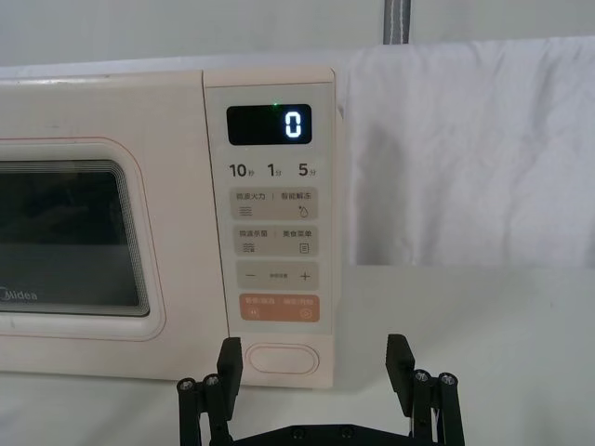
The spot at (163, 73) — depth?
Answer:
22.9 cm
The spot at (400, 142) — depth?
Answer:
55.9 cm
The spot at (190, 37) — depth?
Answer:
72.7 cm
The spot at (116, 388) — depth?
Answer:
31.4 cm
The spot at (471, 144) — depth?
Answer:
54.3 cm
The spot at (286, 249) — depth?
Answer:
25.4 cm
